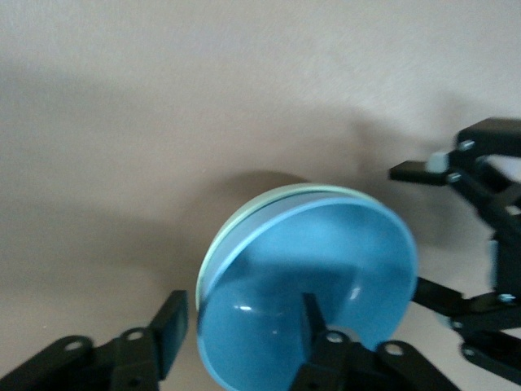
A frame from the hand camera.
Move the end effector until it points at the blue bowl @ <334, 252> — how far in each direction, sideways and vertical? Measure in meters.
Go 0.056 meters to the right and 0.024 meters up.
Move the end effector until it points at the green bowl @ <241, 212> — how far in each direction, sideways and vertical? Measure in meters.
About 0.001 meters to the left and 0.055 meters up.
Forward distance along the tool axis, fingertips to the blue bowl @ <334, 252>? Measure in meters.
0.040 meters along the approach axis.
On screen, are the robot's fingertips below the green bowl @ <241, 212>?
Yes.
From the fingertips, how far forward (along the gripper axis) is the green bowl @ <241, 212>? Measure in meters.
Estimated 0.009 meters.
